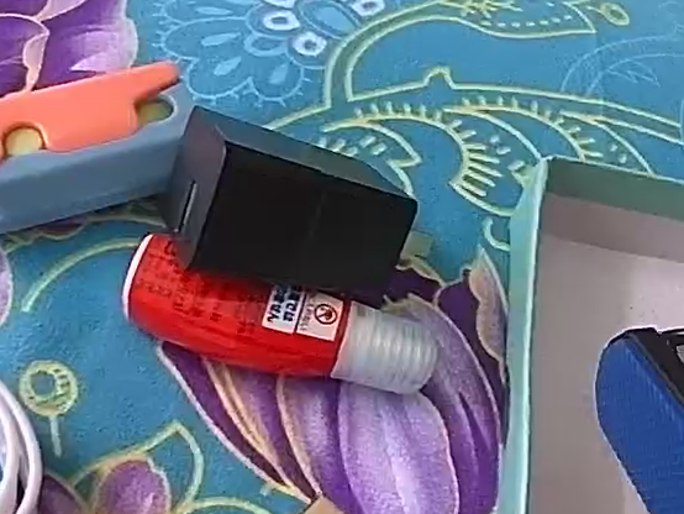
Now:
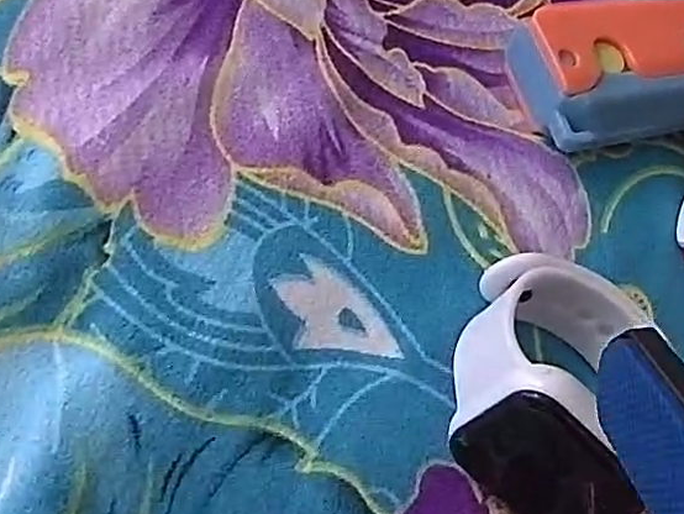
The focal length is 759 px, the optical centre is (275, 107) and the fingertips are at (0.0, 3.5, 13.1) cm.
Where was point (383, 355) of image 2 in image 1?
out of view
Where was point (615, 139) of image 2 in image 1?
[41, 217]
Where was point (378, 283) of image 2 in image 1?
out of view
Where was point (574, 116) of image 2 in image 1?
out of view
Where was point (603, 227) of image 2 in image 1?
[25, 306]
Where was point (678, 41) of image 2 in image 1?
[116, 110]
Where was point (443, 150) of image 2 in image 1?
out of view
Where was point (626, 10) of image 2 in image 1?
[60, 93]
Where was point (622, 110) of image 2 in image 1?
[31, 188]
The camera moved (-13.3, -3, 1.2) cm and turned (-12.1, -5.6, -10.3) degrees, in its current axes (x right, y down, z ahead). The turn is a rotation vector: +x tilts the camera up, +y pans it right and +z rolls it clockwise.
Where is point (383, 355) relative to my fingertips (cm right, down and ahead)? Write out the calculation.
Same point in image 1: out of view, so can't triangulate
Depth: about 15.0 cm
Right of the camera: about 2.2 cm
Down from the camera: about 5.1 cm
From the fingertips = (right, down, depth) - fingertips = (2.2, 5.1, 15.0) - (0.0, 3.5, 13.1) = (2.2, 1.6, 1.9) cm
If I closed now, would that point be between the fingertips? no
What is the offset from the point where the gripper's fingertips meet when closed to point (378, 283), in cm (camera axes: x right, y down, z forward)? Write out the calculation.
Same point in image 1: out of view, so can't triangulate
Depth: about 15.9 cm
Right of the camera = (x - centre x) * depth / focal length = (378 - 275) * 15.9 / 759 = 2.2 cm
Down from the camera = (y - centre y) * depth / focal length = (283 - 107) * 15.9 / 759 = 3.7 cm
From the fingertips = (right, down, depth) - fingertips = (2.2, 3.7, 15.9) - (0.0, 3.5, 13.1) = (2.2, 0.2, 2.8) cm
If I closed now, would that point be between the fingertips? no
